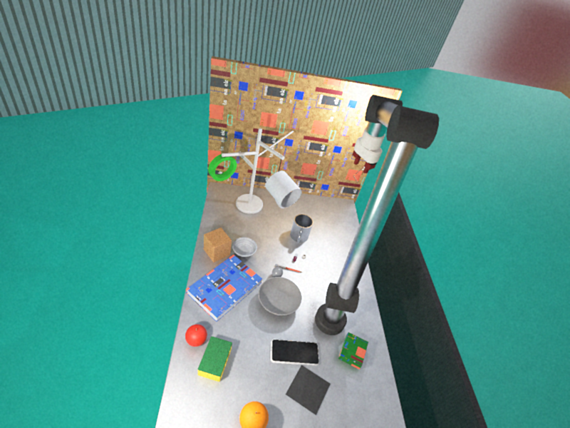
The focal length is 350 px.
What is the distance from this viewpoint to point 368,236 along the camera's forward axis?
89.8 cm

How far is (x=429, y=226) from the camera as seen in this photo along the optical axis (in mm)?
2580

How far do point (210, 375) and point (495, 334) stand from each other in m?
1.76

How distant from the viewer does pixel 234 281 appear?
117.9cm

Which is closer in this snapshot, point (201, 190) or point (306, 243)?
point (306, 243)

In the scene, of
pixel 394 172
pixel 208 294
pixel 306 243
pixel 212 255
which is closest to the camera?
pixel 394 172

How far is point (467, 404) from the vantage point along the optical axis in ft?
3.12

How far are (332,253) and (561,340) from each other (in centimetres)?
167.9

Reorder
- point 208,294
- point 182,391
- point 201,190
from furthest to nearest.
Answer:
point 201,190 → point 208,294 → point 182,391

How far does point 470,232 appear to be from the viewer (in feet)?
8.56

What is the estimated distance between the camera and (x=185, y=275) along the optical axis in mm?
1920

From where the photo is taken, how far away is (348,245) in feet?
4.67

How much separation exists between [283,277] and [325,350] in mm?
270

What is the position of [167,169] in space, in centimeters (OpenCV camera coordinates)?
(-83.6, -31.8, 252.0)

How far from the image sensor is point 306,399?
974 mm

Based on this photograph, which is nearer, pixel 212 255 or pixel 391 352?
pixel 212 255

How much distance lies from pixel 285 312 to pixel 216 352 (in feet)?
0.85

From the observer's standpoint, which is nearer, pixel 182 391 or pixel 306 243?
pixel 182 391

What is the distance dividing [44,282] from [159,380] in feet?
2.57

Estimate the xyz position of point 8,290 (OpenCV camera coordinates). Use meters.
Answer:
(-1.319, 0.366, 1.688)

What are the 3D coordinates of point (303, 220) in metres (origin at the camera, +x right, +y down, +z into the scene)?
(0.072, 0.024, 1.404)

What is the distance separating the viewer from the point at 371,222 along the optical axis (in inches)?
34.46

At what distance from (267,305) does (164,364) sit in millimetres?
736
